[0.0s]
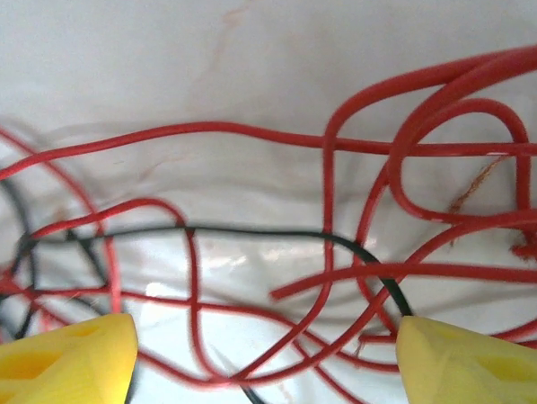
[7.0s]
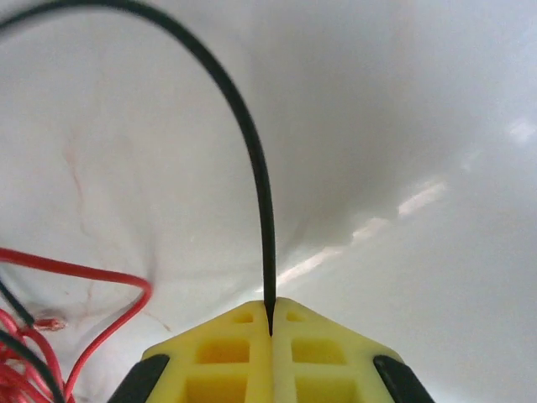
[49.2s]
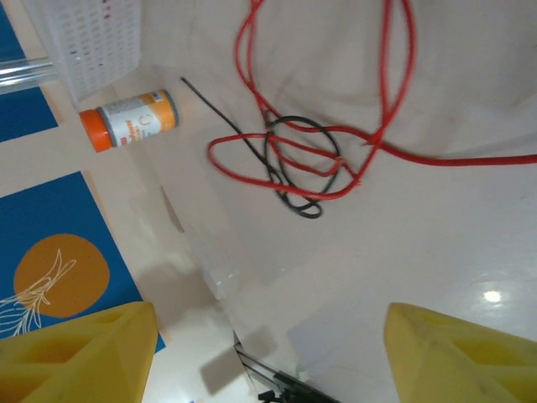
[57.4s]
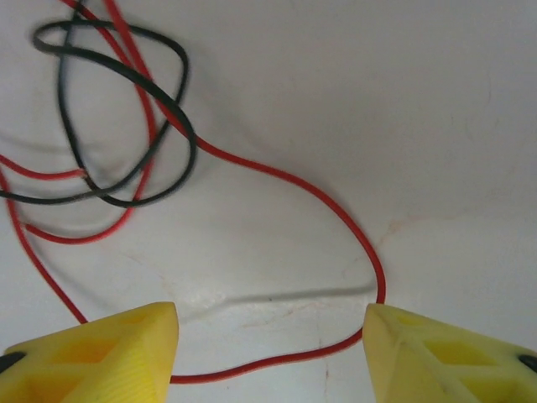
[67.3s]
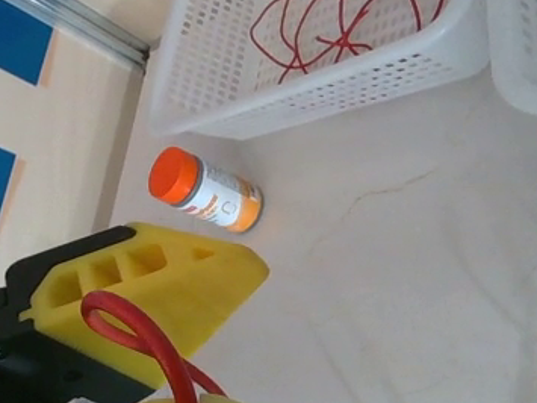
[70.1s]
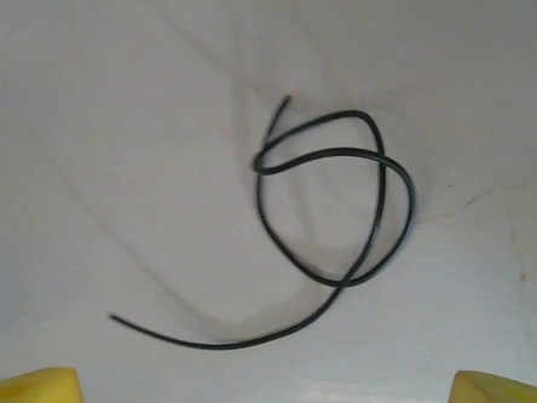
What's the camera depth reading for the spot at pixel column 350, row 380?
Around 218mm.

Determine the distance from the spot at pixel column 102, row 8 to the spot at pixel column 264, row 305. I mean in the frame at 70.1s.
About 198mm apart.

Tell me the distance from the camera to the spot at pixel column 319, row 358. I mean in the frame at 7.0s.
Somewhere near 73mm.

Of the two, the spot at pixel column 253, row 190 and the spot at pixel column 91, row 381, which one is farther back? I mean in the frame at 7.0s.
Probably the spot at pixel column 91, row 381.

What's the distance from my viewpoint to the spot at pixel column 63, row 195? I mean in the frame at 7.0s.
It's 114mm away.

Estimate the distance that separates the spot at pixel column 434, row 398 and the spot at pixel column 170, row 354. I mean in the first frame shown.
Around 114mm, point to point.

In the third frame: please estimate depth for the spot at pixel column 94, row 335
Estimated at 71mm.

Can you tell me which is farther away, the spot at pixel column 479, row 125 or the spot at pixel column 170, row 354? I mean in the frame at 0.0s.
It's the spot at pixel column 170, row 354.

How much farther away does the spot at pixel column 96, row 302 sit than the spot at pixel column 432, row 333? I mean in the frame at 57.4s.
Depth difference is 98mm.

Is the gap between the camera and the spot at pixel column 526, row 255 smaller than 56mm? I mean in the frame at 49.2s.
No

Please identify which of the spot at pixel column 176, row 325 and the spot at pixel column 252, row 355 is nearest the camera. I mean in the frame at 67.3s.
The spot at pixel column 176, row 325 is closest.

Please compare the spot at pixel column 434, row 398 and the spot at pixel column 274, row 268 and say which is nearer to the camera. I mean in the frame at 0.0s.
I'd say the spot at pixel column 434, row 398.

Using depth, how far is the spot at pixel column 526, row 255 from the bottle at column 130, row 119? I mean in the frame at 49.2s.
It comes to 399mm.

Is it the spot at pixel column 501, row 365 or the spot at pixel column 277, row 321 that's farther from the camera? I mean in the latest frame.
the spot at pixel column 277, row 321

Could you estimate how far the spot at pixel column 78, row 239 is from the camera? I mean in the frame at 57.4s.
Roughly 164mm from the viewpoint.

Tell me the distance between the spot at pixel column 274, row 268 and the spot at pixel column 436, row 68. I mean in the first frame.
My estimate is 81mm.

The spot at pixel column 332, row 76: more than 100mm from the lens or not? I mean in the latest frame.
Yes

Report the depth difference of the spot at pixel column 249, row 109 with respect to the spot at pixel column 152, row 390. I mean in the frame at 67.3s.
About 307mm further away.

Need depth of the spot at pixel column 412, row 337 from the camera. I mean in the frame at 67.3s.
The depth is 445mm.

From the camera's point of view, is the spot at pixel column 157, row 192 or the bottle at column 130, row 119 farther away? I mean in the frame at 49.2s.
The spot at pixel column 157, row 192.

